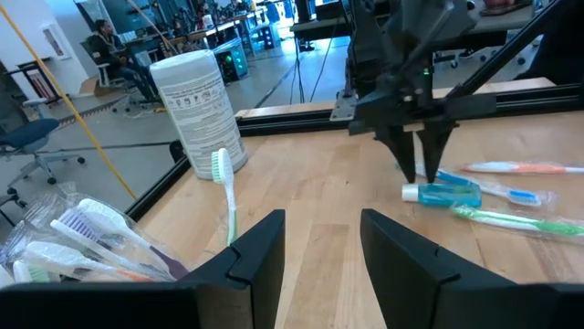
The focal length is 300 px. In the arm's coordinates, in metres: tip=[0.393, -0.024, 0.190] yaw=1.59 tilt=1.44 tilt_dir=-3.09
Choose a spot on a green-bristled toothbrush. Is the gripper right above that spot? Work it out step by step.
Green-bristled toothbrush: pixel (494, 218)
Spot straight below the gripper: below the image
Error right in the image: about 0.183 m
Error up in the image: about 0.178 m
Image right, in the arm's axes = (cos(yaw), sin(yaw)) = (cos(1.59), sin(1.59)) = (-0.019, 1.000)
Image up, in the arm's axes = (-sin(yaw), cos(yaw)) = (-1.000, -0.019)
Move = error right * image right + error up * image up = 0.183 * (-0.019, 1.000) + 0.178 * (-1.000, -0.019) = (-0.181, 0.180) m
New position = tip + move = (0.393, -0.024) + (-0.181, 0.180) = (0.212, 0.156) m
Distance to move = sqrt((-0.181)^2 + 0.180^2) = 0.255 m
Lined up (within 0.02 m)? 0.255 >= 0.02, so no
